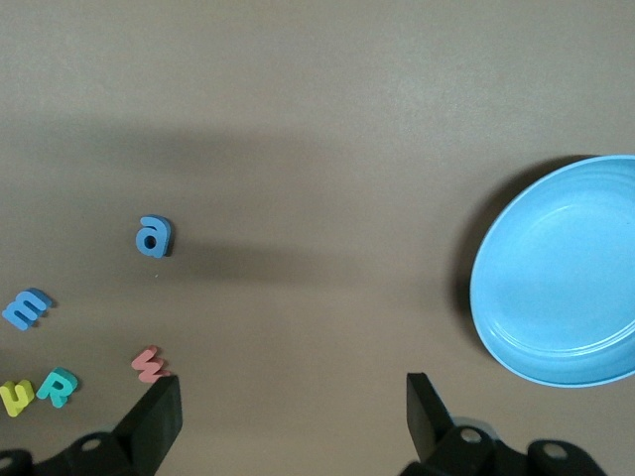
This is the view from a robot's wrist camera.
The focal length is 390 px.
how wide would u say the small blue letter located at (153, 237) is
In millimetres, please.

25

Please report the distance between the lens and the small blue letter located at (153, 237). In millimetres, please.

315

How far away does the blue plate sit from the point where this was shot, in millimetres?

327

